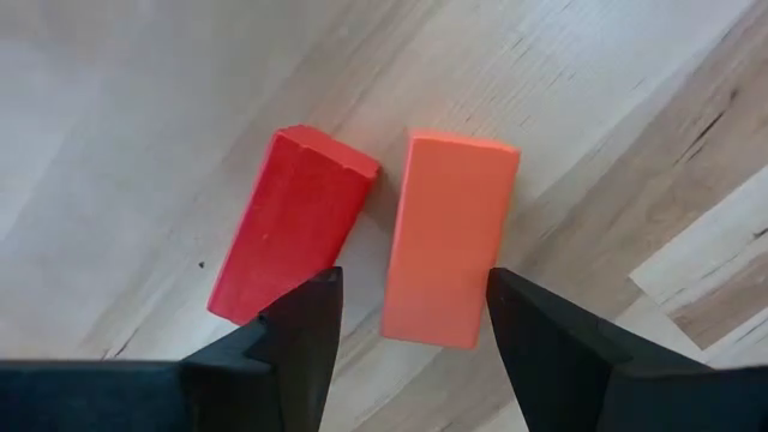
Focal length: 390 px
### How far is the red block at pixel x=318, y=174 displaced sideways from the gripper fingers?
[A] right: 2.8 cm
[B] left: 2.8 cm
B

### Before approaching the salmon block at pixel x=460, y=168, how far must I move horizontally and vertically to be lined up?
[A] right: 0.9 cm; up: 3.3 cm
[B] right: 0.9 cm; down: 3.3 cm
A

